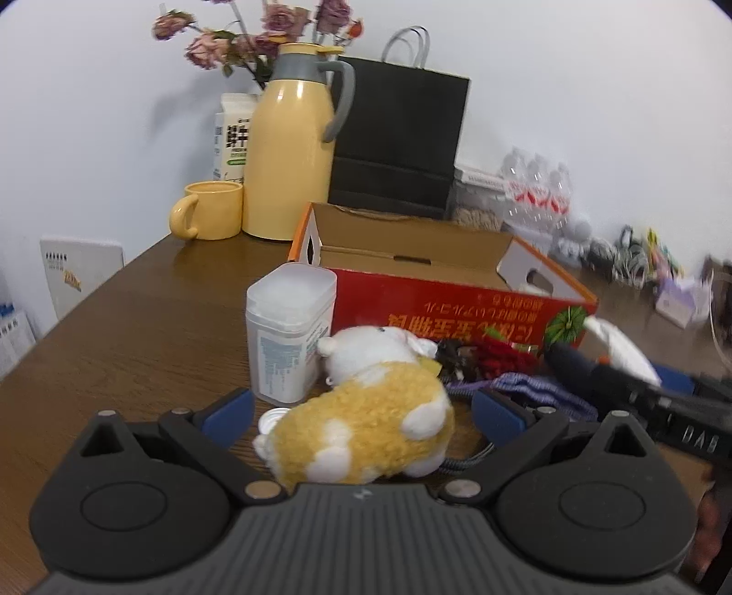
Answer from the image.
1. Is the yellow jug @ (293, 155) at less than 20 centimeters from the camera?
Nope
2. Is the camera closer to the spot at (355, 283) than to the white jar @ (287, 333)?
Nope
3. For this image, determine the depth of the black bag @ (398, 142).
Maybe 57.3 centimeters.
4. Depth-wise, the purple cloth @ (540, 389) or the plush toy @ (366, 412): which comes first?
The plush toy is closer to the camera.
5. Depth difference? the yellow mug @ (214, 211) vs. the counter @ (151, 311).
The yellow mug @ (214, 211) is 16.2 centimeters farther back.
6. How far into the scene is the spot at (134, 272), counting from the camera?
It's about 36.1 centimeters away.
